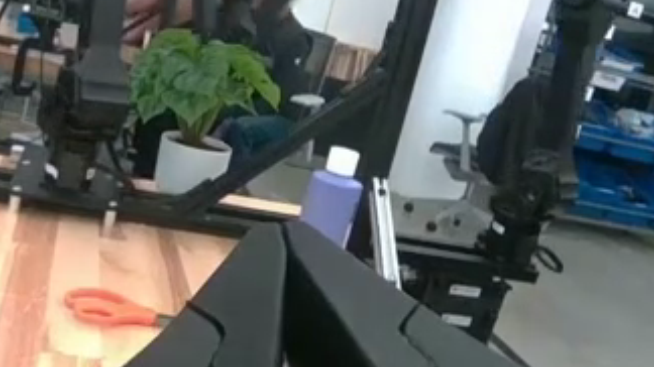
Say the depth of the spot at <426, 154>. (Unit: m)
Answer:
3.954 m.
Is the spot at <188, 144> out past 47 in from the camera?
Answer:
No.
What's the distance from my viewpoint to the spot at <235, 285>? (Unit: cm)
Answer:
8.1 cm.
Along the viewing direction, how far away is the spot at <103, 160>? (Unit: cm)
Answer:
77.5 cm.
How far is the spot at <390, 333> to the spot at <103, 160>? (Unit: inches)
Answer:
29.9 in.
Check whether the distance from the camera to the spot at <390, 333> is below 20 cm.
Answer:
Yes.
